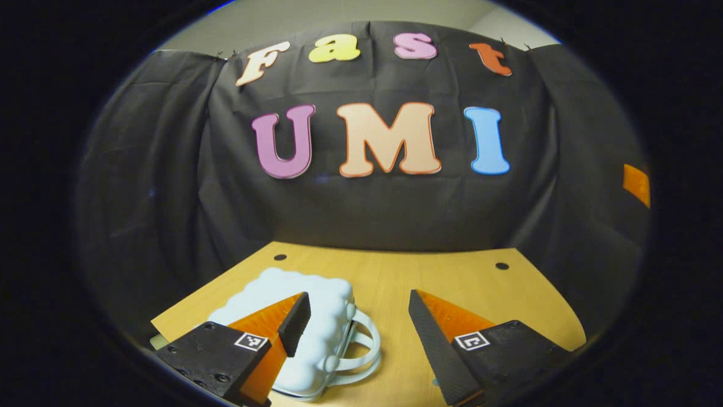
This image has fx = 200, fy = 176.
Judging from the image, how far is the spot at (387, 331) from the spot at (492, 145)?
A. 1697 mm
B. 729 mm
C. 1112 mm

B

Is the spot at (376, 265) in front of the spot at (387, 331), as seen from the camera?
A. Yes
B. No

B

Is the spot at (492, 145) less than 800 mm away from where the picture was taken?
A. Yes
B. No

A

Tell me the distance from the viewpoint to the spot at (505, 135).
A. 539 mm
B. 961 mm

A

closest to cam between the spot at (394, 325) and the spot at (476, 252)?
A. the spot at (394, 325)
B. the spot at (476, 252)

A

Determine the distance from the spot at (394, 325) to the spot at (476, 252).
A. 718 mm
B. 346 mm
C. 499 mm
D. 240 mm

C

Taking depth into account, what's the distance between the spot at (455, 290) and the spot at (505, 135)?
A. 642 mm
B. 1293 mm

A

